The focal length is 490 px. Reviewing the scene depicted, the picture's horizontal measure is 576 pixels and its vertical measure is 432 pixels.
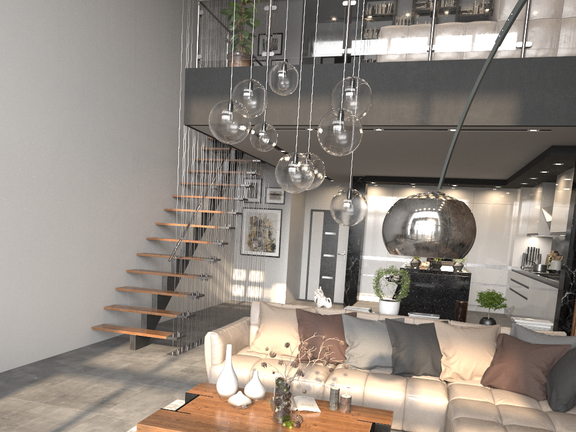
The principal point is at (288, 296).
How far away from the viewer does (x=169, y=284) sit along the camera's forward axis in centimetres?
661

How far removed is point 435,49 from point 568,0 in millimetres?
1174

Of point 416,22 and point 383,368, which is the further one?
point 416,22

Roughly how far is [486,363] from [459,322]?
1.74ft

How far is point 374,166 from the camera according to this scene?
7.85 metres

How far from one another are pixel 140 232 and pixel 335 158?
303cm

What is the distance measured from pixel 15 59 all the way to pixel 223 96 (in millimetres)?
1993

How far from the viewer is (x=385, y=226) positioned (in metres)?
1.71

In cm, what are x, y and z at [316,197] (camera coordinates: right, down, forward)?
(64, -221, 1101)

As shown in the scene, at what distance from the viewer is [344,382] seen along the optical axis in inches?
158

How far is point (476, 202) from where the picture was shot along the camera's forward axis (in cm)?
913

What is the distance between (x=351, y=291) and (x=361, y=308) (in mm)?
4532

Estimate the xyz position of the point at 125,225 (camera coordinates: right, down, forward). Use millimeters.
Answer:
(-2178, -944, 6607)

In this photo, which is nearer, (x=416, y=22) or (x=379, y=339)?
(x=379, y=339)

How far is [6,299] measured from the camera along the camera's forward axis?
4826 mm

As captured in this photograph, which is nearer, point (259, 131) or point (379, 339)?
point (259, 131)

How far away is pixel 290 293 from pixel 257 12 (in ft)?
20.2

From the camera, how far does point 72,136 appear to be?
5495mm

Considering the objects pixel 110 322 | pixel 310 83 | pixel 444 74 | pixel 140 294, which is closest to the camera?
pixel 444 74

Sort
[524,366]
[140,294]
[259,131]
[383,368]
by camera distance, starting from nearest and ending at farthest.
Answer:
1. [259,131]
2. [524,366]
3. [383,368]
4. [140,294]

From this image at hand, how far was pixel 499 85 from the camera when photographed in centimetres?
458

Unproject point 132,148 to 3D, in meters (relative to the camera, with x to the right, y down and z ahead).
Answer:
(-2.08, -1.97, 6.59)

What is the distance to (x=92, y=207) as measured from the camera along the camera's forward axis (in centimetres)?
592
